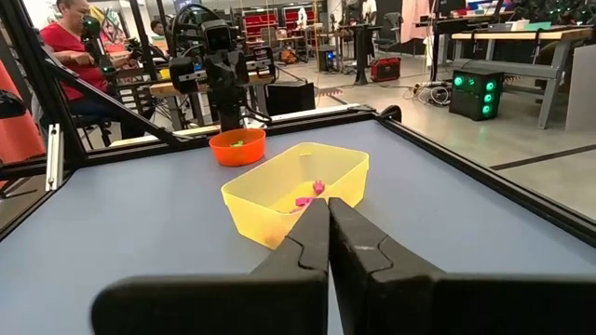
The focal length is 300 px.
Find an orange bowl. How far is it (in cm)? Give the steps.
Location: (233, 156)
Edge pixels: (210, 147), (264, 147)
Apparent span = 264 - 210 = 54 px
True span: about 10.7 cm
Distance = focal length * true span / apparent span = 300 * 10.7 / 54 = 59.4 cm
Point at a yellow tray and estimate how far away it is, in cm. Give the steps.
Location: (262, 194)
Edge pixels: (235, 223), (366, 153)
Apparent span = sqrt((366 - 235)^2 + (223 - 153)^2) = 149 px
True span: about 20.8 cm
Distance = focal length * true span / apparent span = 300 * 20.8 / 149 = 41.9 cm
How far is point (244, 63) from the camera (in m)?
0.549
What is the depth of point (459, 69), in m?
3.354
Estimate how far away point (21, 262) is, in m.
0.387
